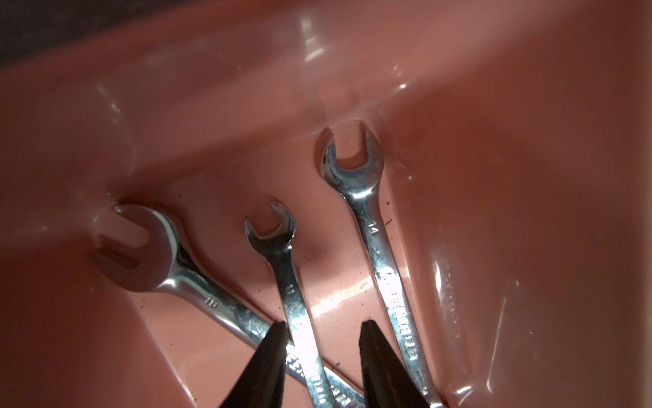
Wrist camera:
Euclidean distance to the boxed wrenches at 374,226 from fingertips:
0.05 meters
